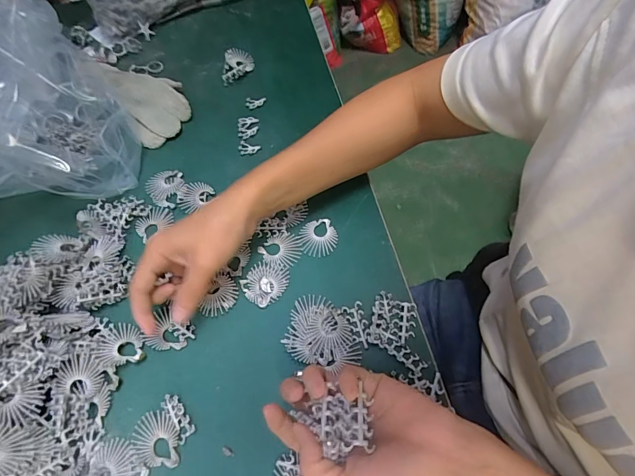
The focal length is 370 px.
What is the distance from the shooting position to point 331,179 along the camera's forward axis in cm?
36.0

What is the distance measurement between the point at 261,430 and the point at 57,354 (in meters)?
0.185

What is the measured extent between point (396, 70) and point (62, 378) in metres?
1.856

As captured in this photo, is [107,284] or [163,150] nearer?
[107,284]

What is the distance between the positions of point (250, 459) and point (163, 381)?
0.333ft

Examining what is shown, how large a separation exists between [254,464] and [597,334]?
0.851 feet

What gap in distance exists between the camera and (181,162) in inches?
17.56

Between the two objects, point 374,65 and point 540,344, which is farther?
point 374,65

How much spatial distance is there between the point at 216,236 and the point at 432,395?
21.8 cm

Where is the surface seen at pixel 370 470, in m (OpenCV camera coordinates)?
(0.031, 0.136, 0.217)

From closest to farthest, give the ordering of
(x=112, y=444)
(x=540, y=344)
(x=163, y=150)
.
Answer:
(x=540, y=344) < (x=112, y=444) < (x=163, y=150)

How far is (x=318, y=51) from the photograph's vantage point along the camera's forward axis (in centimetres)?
54.5

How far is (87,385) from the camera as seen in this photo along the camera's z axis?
314 mm

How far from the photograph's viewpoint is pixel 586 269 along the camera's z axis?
0.731 feet

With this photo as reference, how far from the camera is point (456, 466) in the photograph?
216mm

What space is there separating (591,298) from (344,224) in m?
0.226

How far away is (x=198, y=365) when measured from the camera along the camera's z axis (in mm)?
334

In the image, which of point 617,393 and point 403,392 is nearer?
point 617,393

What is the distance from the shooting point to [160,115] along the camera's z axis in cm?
47.0

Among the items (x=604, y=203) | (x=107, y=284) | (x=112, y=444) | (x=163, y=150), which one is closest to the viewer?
(x=604, y=203)

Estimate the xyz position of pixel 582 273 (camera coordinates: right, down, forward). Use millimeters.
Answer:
(160, 21, 224)

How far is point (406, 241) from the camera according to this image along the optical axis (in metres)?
1.241

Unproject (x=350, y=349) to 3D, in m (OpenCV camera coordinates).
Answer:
(0.029, 0.099, 0.328)
